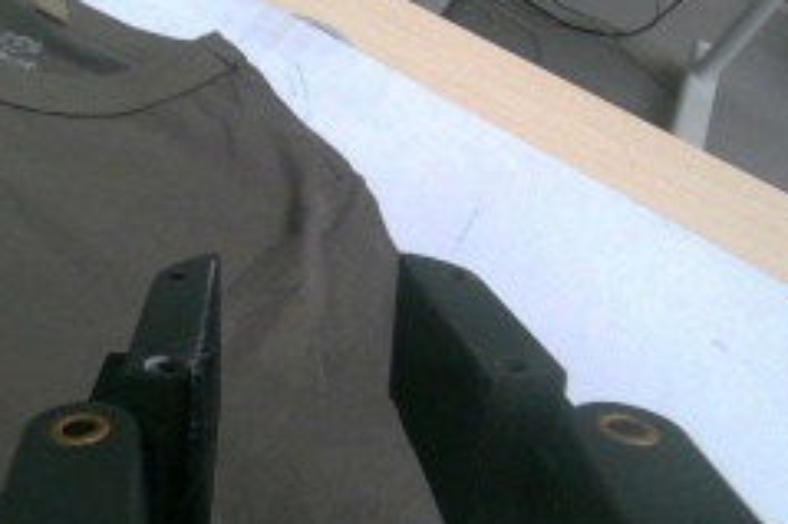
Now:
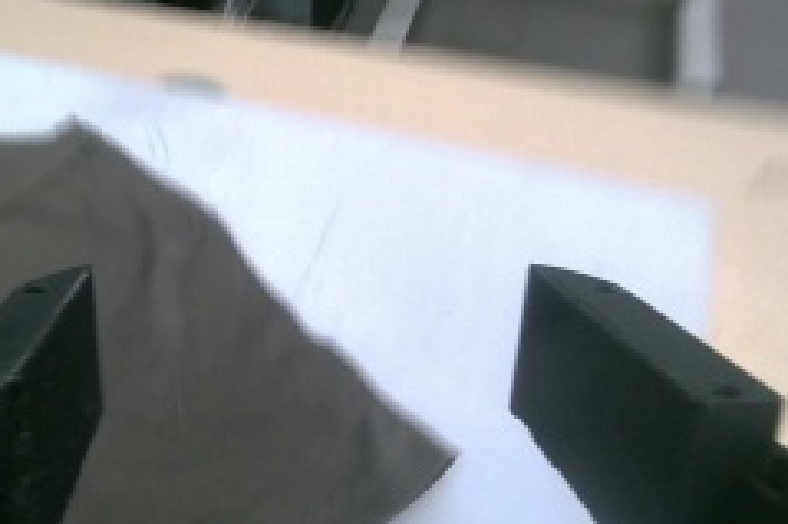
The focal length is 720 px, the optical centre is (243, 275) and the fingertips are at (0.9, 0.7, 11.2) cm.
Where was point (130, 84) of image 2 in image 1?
[270, 10]
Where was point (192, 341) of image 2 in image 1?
[335, 309]
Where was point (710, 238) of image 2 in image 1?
out of view
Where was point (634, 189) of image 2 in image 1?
[756, 270]
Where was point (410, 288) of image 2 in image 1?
[547, 308]
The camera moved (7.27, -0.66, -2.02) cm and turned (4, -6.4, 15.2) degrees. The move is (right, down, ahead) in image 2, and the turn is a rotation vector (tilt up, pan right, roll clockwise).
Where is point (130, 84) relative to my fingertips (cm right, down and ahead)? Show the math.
Same point in image 1: (270, 10)
Lens distortion: small
With the camera's turn undone = (270, 10) rotated by (-4, 6.4, -15.2) degrees = (286, 56)
Disparity in x = 286 - 130 = 156 px
Pixels from centre = 286 - 243 = 43 px
Depth = (focal length · move right - pixels from centre · move ahead) / disparity = (720 · 7.27 - 43 · (-2.02)) / 156 = (5234.4 - (-86.86)) / 156 = 5321.26 / 156 = 34.1 cm
Right of the camera = (x - centre x) · depth / focal length = (130 - 243) · 34.1 / 720 = -5.4 cm
Down from the camera = (y - centre y) · depth / focal length = (84 - 275) · 34.1 / 720 = -9.0 cm
Offset = (right, down, depth) - fingertips = (-5.4, -9.0, 34.1) - (0.9, 0.7, 11.2) = (-6.3, -9.7, 22.9) cm
Would the fingertips close on that exact spot? no
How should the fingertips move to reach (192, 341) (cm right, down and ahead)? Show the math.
Same point in image 1: (335, 309)
Lens distortion: small
With the camera's turn undone = (335, 309) rotated by (-4, 6.4, -15.2) degrees = (431, 324)
Disparity in x = 431 - 192 = 239 px
Pixels from centre = 431 - 243 = 188 px
Depth = (focal length · move right - pixels from centre · move ahead) / disparity = (720 · 7.27 - 188 · (-2.02)) / 239 = (5234.4 - (-379.76)) / 239 = 5614.16 / 239 = 23.5 cm
Right of the camera = (x - centre x) · depth / focal length = (192 - 243) · 23.5 / 720 = -1.7 cm
Down from the camera = (y - centre y) · depth / focal length = (341 - 275) · 23.5 / 720 = 2.2 cm
Offset = (right, down, depth) - fingertips = (-1.7, 2.2, 23.5) - (0.9, 0.7, 11.2) = (-2.6, 1.5, 12.3) cm
Would the fingertips close on that exact spot? no
